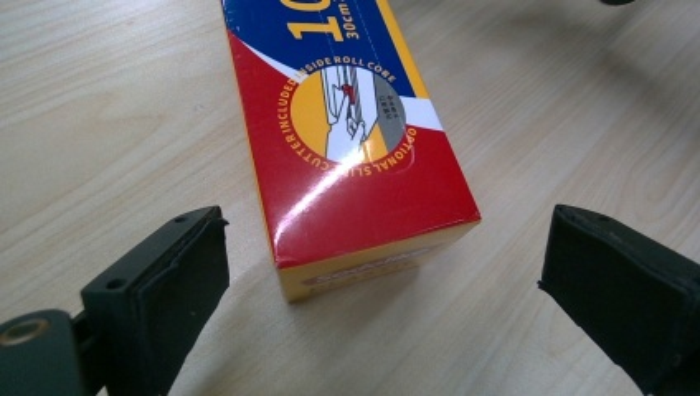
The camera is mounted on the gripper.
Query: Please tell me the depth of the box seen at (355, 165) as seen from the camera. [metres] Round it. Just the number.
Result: 0.09
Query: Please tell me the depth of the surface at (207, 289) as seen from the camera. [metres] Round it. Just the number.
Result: 0.08
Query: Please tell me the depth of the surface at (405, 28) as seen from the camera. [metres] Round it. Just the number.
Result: 0.19
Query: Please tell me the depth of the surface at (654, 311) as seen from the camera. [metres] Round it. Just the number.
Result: 0.06
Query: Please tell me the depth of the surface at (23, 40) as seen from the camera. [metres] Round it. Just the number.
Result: 0.15
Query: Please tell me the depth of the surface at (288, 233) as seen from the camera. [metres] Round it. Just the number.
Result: 0.08
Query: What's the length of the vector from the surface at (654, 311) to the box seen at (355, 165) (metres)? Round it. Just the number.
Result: 0.07
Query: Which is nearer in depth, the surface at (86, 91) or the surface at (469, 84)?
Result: surface at (86, 91)
